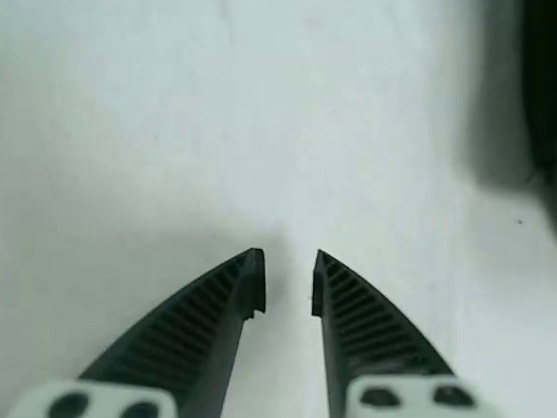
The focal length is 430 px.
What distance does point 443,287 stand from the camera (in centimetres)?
13.8

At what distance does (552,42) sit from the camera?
0.130m

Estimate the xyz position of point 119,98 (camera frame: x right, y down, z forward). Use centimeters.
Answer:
(-4.9, -3.4, 13.5)

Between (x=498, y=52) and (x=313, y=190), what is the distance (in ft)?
0.259

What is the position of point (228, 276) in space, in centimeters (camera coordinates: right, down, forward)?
(-1.3, 1.8, 11.6)

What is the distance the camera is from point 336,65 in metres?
0.140

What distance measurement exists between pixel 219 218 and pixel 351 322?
0.181 feet

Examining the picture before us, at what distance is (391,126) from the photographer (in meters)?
0.140

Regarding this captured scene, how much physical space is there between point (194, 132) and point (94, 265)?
0.164ft

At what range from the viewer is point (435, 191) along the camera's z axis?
0.140m

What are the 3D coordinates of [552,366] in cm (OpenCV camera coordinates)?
(8.8, 5.1, 13.9)

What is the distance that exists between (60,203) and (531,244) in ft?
0.488

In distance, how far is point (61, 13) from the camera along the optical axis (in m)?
0.135

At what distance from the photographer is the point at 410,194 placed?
0.139 metres

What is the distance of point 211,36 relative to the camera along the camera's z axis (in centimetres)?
13.8

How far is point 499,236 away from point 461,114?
0.138 feet

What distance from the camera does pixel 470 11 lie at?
14.5cm

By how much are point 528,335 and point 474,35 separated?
0.101 metres
